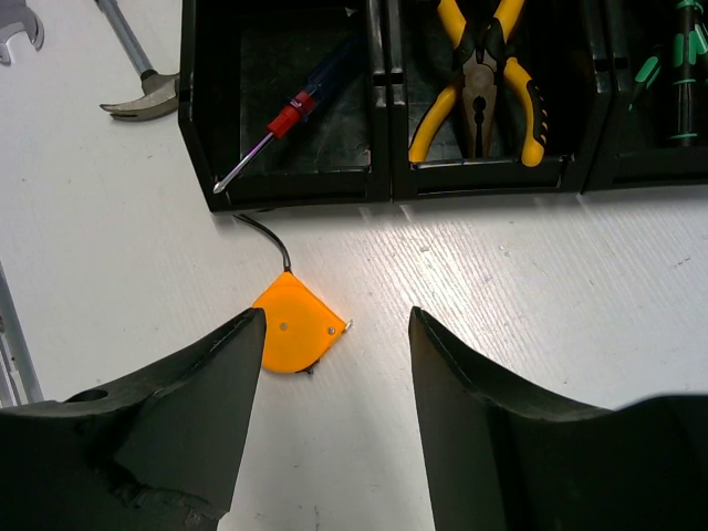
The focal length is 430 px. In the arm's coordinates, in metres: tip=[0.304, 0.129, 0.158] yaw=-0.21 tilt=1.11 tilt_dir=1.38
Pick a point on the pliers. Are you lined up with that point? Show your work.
Pliers: pixel (480, 61)
Spot straight below the gripper: (356, 345)
Error right in the picture ≈ 0.082 m
Error up in the picture ≈ 0.176 m
Picture right, in the arm's axes = (cos(yaw), sin(yaw)) = (cos(-0.21), sin(-0.21)) = (0.978, -0.208)
Picture up, in the arm's axes = (-sin(yaw), cos(yaw)) = (0.208, 0.978)
Move = error right * picture right + error up * picture up = 0.082 * (0.978, -0.208) + 0.176 * (0.208, 0.978) = (0.117, 0.155) m
New position = tip + move = (0.304, 0.129) + (0.117, 0.155) = (0.421, 0.284) m
Distance to move = sqrt(0.117^2 + 0.155^2) = 0.194 m
Lined up (within 0.02 m)? 0.194 >= 0.02, so no
